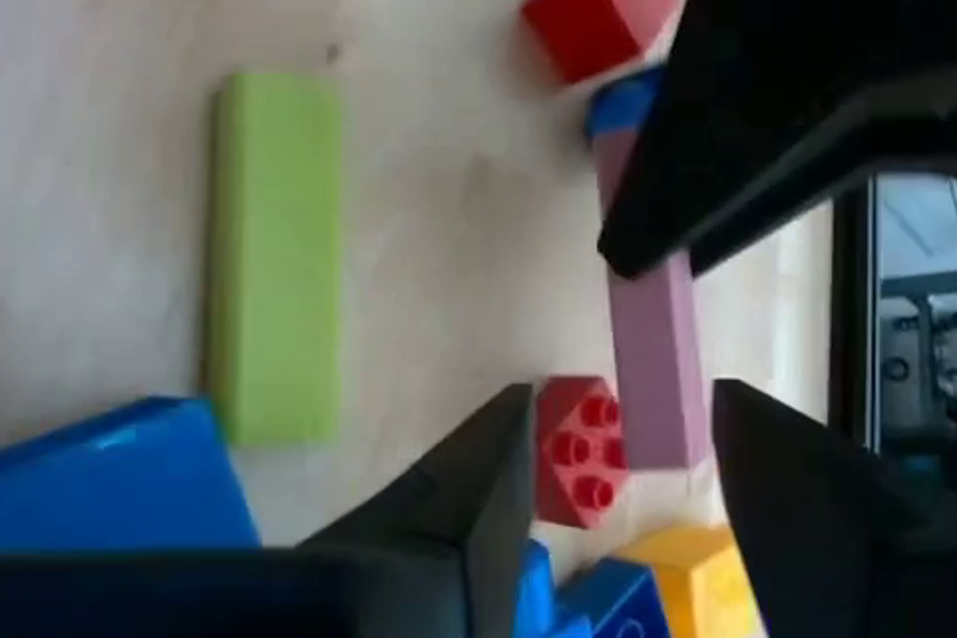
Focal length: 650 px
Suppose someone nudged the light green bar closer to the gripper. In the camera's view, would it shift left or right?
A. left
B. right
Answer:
B
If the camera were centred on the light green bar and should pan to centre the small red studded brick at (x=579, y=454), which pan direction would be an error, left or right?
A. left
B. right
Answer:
A
